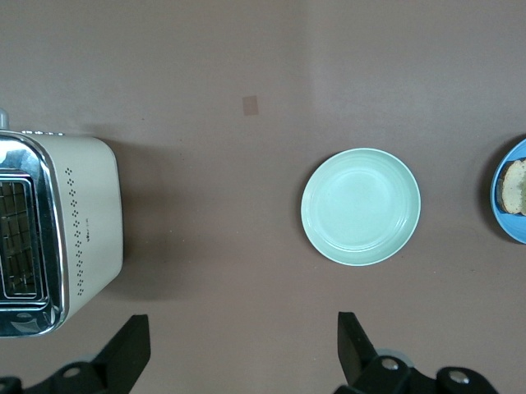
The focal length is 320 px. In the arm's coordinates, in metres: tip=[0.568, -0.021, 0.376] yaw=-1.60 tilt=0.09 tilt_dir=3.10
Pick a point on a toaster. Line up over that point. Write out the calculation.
Toaster: at (61, 213)
Where the gripper would land: (259, 196)
Gap right in the picture ≈ -0.229 m
Gap up in the picture ≈ 0.015 m (measured in the arm's xy plane; from this camera angle, the point appears below the landing spot)
Picture right, in the arm's axes = (cos(yaw), sin(yaw)) = (cos(-1.60), sin(-1.60)) = (-0.029, -1.000)
Picture up, in the arm's axes = (-sin(yaw), cos(yaw)) = (1.000, -0.029)
Move = gap right × picture right + gap up × picture up = -0.229 × (-0.029, -1.000) + 0.015 × (1.000, -0.029) = (0.022, 0.229) m
Goal = tip + move = (0.568, -0.021) + (0.022, 0.229) = (0.590, 0.208) m
Distance to move = √(0.022² + 0.229²) = 0.230 m
Lined up already (within 0.02 m)? 0.230 ≥ 0.02, so no
